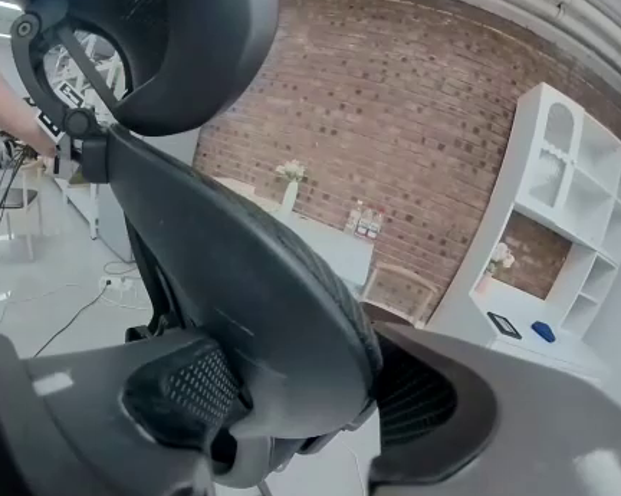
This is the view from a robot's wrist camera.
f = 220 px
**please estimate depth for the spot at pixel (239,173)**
Roughly 154 cm.

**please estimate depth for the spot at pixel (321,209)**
Roughly 143 cm.

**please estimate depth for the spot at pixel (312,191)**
Roughly 141 cm.

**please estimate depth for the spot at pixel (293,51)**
Roughly 116 cm.

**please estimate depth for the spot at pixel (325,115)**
Roughly 124 cm.

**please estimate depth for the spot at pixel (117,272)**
Roughly 128 cm.

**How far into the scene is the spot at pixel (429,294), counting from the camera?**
Roughly 119 cm.

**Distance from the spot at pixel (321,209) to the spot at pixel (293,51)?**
Roughly 116 cm.

